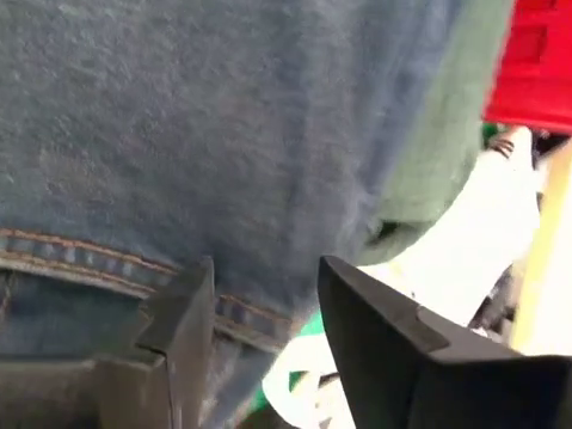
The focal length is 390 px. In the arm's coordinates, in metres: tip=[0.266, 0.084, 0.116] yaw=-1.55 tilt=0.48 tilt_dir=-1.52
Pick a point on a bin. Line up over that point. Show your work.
Bin: at (557, 65)
Spot straight below the gripper: (163, 191)
Offset right in the image ≈ 0.260 m
Offset up in the image ≈ 0.062 m
Image right, in the arm's axes = (cos(yaw), sin(yaw)) = (cos(-1.55), sin(-1.55)) = (0.021, -1.000)
Image up, in the arm's axes = (-sin(yaw), cos(yaw)) = (1.000, 0.021)
Move = offset right · image right + offset up · image up = 0.260 · (0.021, -1.000) + 0.062 · (1.000, 0.021) = (0.067, -0.259) m
Target = tip + move = (0.266, 0.084) + (0.067, -0.259) = (0.333, -0.175) m
Distance to move = √(0.067² + (-0.259)²) = 0.268 m
Lined up to begin with (within 0.02 m)? 0.268 ≥ 0.02, so no
